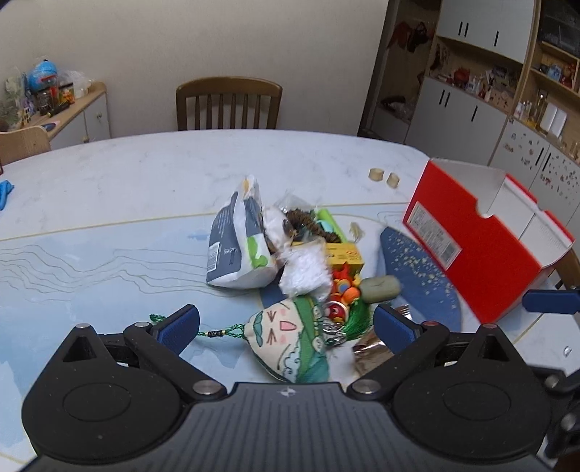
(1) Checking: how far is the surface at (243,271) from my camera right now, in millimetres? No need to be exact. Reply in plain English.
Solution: From the viewpoint of this photo, the surface at (243,271) is 229 mm away.
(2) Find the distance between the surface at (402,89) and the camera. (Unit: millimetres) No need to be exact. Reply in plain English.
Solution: The surface at (402,89) has a depth from the camera of 2552 mm.
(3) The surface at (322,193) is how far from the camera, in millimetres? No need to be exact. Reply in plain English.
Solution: The distance from the camera to the surface at (322,193) comes out to 411 mm.
